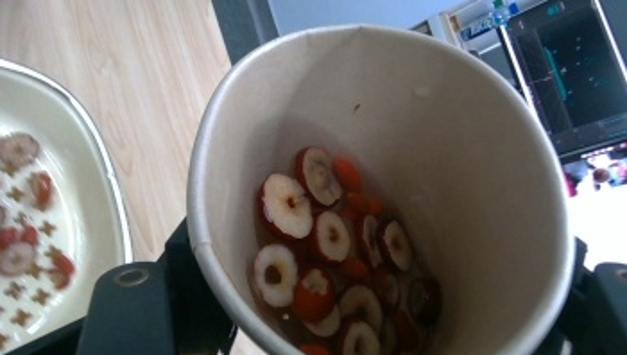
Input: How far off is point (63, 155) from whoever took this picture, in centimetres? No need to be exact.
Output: 20
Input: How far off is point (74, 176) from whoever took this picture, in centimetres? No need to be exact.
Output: 21
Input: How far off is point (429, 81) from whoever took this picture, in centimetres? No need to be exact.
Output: 10
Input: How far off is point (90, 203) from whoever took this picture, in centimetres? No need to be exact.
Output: 21
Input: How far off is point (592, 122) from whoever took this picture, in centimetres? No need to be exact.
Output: 147
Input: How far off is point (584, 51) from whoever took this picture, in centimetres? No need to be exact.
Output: 145
